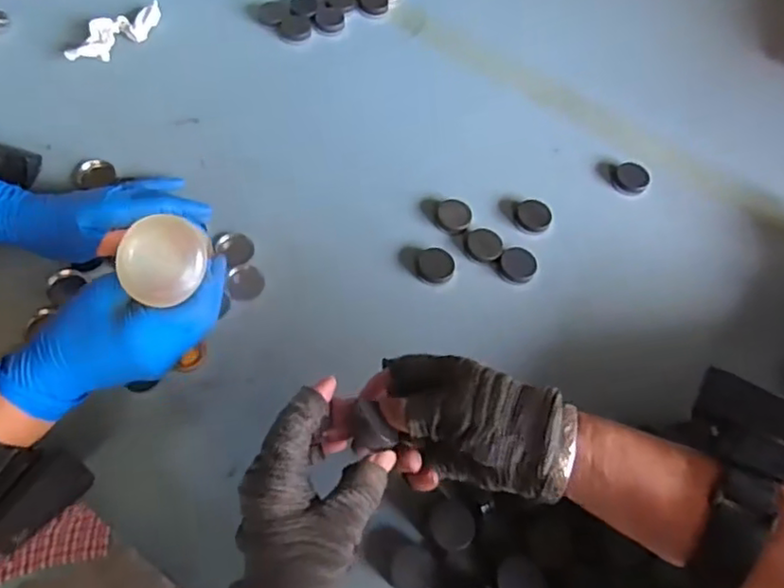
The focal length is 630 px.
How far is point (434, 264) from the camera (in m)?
0.573
